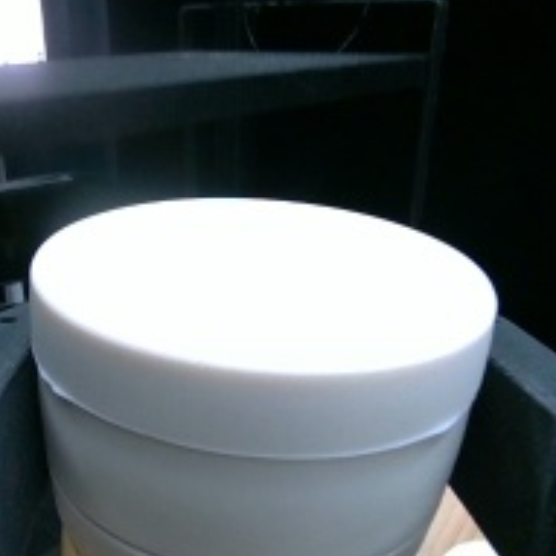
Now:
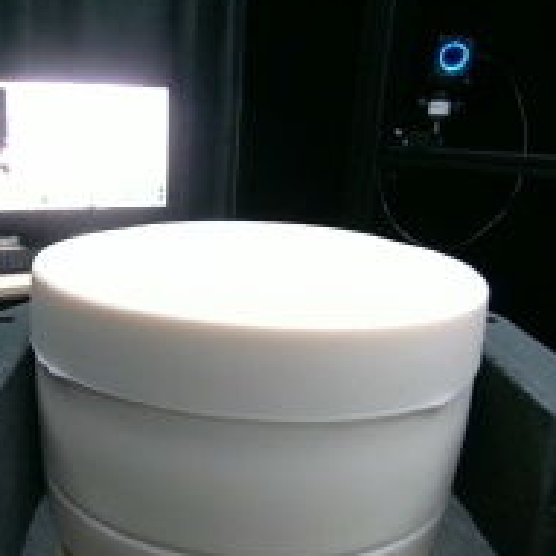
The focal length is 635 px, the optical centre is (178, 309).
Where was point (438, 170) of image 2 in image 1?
out of view
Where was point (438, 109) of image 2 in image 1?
out of view
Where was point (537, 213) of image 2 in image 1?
[382, 28]
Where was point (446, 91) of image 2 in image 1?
out of view
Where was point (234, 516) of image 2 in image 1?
moved
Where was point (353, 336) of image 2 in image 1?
moved
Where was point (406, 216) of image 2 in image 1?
[272, 48]
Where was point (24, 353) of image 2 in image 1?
on the gripper
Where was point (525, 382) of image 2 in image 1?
on the gripper
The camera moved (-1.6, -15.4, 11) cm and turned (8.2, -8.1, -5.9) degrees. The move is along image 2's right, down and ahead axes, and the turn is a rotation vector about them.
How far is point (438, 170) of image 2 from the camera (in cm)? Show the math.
Same point in image 1: out of view, so can't triangulate
Depth ≈ 128.4 cm
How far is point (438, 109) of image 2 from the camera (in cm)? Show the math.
Same point in image 1: out of view, so can't triangulate
Depth ≈ 126.6 cm
